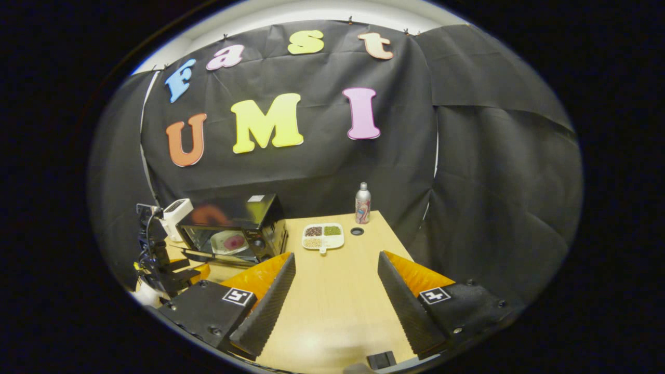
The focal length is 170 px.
the point at column 349, row 242 camera distance = 59.1 centimeters
camera range to the point at column 324, row 304 = 33.5 centimeters
the point at column 428, row 101 vs the point at column 425, row 207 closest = the point at column 428, row 101
measured depth of the point at column 401, row 76 = 62.4 centimeters
real distance the point at column 324, row 304 to the point at column 401, row 76 = 114.0 centimeters
distance from the point at column 428, row 101 to the point at column 227, row 183 = 118.4 centimeters
measured depth of the point at column 427, row 84 = 61.7 centimeters
